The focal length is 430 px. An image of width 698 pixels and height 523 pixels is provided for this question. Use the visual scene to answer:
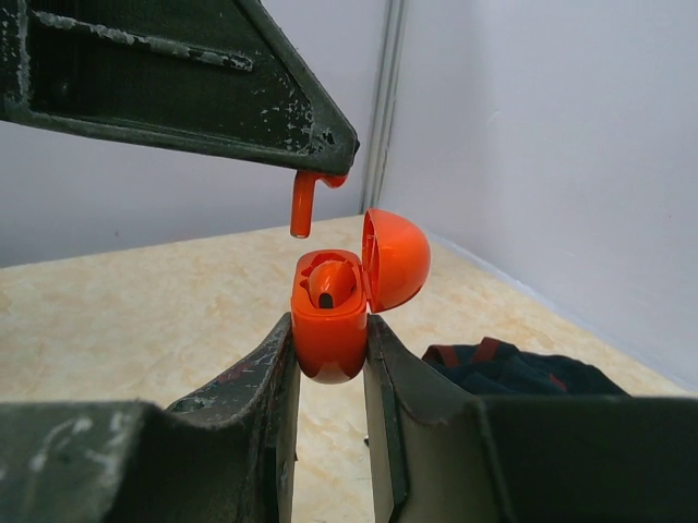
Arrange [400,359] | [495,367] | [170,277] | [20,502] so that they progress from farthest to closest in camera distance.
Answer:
[170,277]
[495,367]
[400,359]
[20,502]

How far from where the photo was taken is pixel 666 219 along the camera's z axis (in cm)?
51.9

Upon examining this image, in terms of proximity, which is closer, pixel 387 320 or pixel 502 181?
pixel 387 320

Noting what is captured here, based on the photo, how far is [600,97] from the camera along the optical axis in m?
0.56

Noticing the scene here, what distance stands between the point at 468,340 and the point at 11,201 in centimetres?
67.5

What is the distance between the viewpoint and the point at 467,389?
368 mm

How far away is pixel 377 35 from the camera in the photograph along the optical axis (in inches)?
32.26

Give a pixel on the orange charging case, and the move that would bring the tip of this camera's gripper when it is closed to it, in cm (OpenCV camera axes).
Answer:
(327, 311), offset (-0.2, -0.9, -4.1)

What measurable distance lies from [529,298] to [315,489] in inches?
18.61

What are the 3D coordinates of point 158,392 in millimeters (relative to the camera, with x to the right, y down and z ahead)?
(-187, 126, 417)

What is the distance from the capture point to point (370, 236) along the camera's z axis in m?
0.12

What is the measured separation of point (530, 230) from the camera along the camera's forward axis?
2.232 ft

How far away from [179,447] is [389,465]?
0.05 meters

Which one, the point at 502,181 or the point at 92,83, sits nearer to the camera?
the point at 92,83

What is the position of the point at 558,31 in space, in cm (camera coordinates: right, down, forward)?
(29.0, -32.3, 58.3)

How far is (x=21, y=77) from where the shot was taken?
9.5cm

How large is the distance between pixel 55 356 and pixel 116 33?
0.45m

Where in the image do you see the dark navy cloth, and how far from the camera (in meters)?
[513, 365], 0.408 meters

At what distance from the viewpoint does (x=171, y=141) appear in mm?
110

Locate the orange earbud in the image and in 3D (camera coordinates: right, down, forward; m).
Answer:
(305, 205), at (-0.013, -0.018, 0.126)
